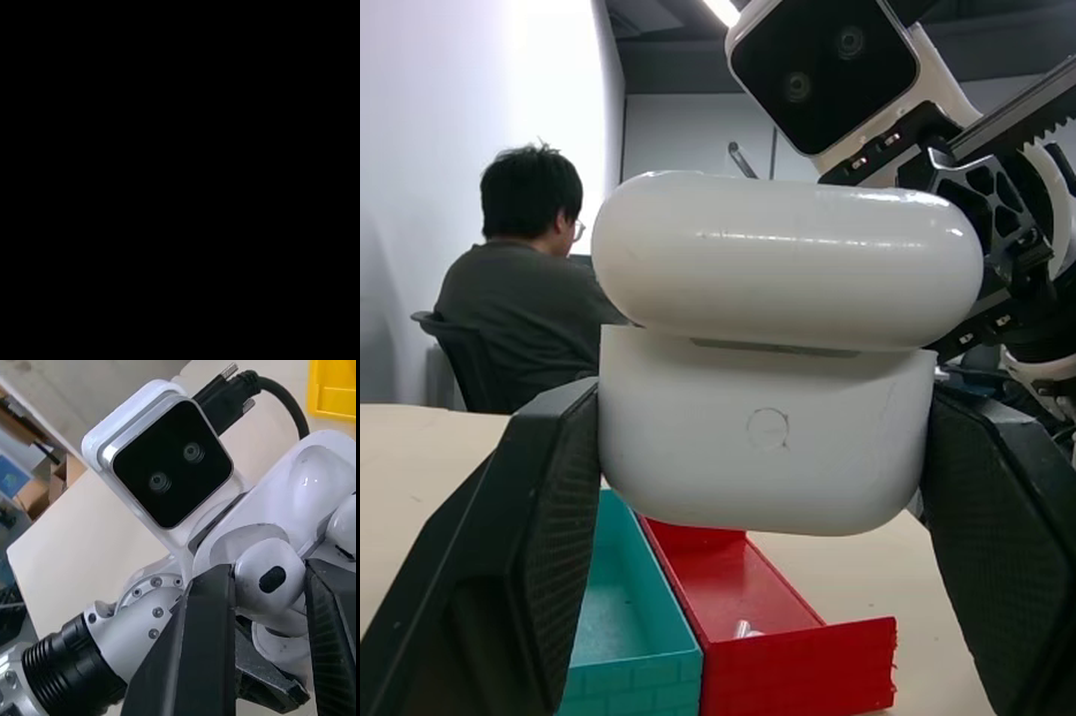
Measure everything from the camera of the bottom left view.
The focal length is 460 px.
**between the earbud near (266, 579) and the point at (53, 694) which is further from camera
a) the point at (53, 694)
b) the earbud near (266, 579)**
a)

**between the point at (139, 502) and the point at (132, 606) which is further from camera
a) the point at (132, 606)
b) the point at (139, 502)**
a)

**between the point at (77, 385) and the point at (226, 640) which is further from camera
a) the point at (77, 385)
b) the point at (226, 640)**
a)

